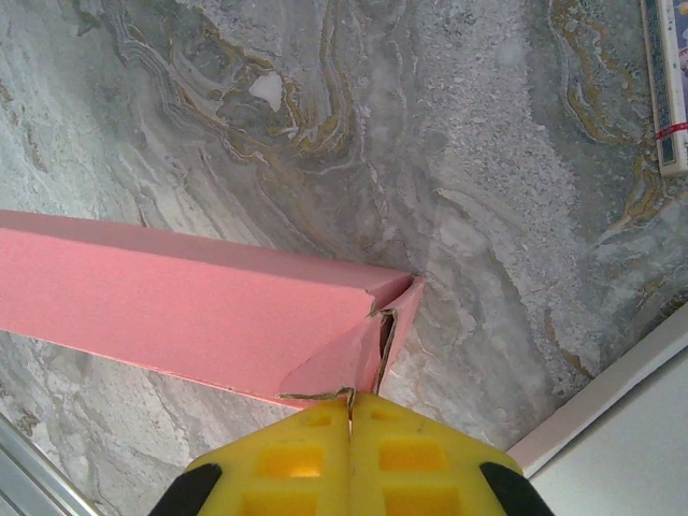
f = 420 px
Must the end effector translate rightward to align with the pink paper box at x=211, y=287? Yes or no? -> No
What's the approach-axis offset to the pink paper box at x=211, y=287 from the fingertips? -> 3.8 cm
